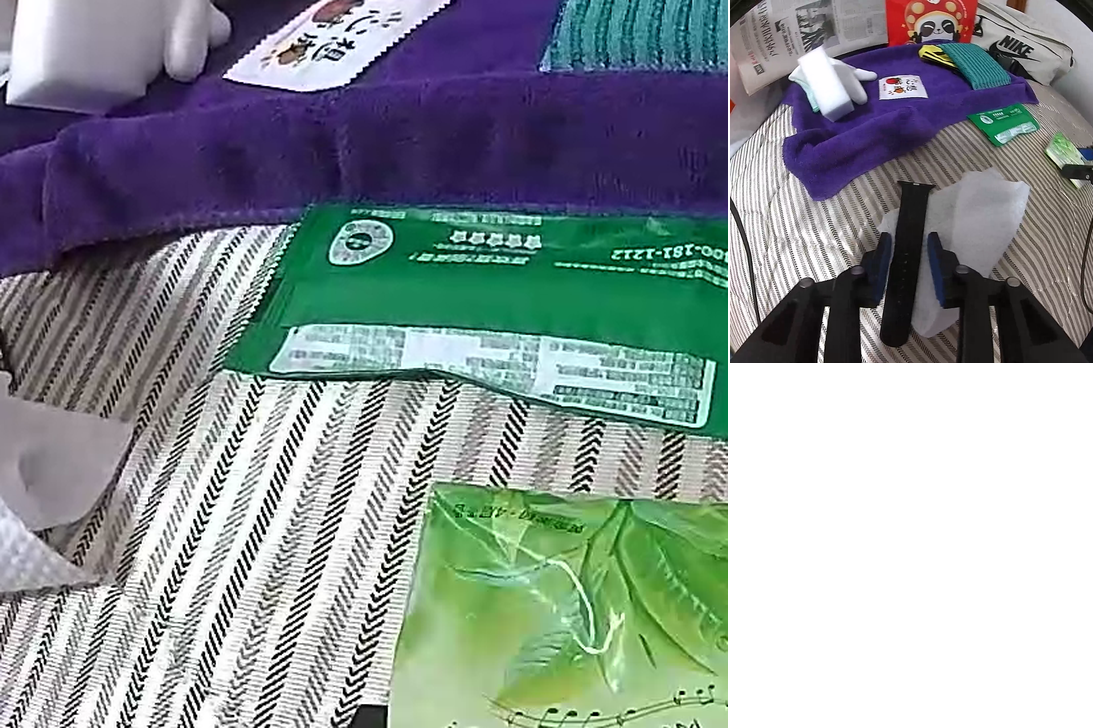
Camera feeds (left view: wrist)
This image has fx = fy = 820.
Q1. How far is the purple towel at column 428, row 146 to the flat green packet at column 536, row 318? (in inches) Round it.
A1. 2in

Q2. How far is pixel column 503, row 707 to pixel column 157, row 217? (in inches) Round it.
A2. 7in

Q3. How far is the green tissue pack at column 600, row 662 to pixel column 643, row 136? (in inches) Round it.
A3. 5in

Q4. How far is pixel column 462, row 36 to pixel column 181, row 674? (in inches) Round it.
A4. 8in

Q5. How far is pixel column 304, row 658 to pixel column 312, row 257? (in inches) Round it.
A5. 4in

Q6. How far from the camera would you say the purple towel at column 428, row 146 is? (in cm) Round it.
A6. 19cm

